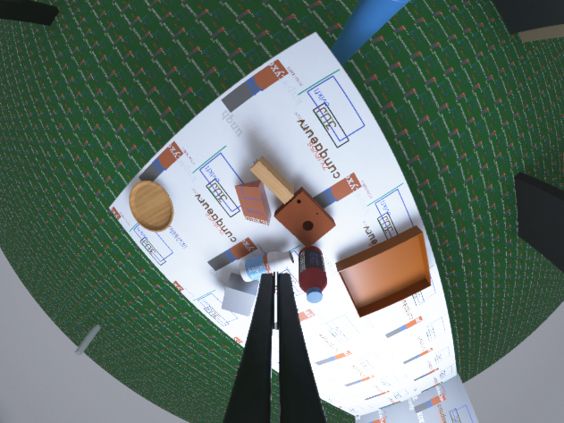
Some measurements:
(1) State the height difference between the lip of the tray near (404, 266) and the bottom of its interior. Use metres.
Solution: 0.034
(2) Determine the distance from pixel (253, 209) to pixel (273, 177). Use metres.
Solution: 0.086
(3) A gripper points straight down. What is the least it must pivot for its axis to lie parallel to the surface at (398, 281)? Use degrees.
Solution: 90
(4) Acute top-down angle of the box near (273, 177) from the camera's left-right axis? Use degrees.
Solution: 46
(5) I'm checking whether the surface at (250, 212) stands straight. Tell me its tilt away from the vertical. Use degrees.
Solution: 47
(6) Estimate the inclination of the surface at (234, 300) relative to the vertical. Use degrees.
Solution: 90
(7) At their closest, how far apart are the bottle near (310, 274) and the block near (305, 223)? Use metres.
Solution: 0.012
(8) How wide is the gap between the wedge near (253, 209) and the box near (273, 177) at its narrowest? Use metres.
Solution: 0.011
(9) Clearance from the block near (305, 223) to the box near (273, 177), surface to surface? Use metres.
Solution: 0.009
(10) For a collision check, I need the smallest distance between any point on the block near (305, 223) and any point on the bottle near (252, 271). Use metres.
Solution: 0.036
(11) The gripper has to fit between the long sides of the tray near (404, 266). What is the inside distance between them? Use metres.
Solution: 0.178
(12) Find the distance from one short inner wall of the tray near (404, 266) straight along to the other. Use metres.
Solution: 0.211
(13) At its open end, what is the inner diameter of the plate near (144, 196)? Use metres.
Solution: 0.123
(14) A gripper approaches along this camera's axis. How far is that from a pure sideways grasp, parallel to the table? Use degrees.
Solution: 67
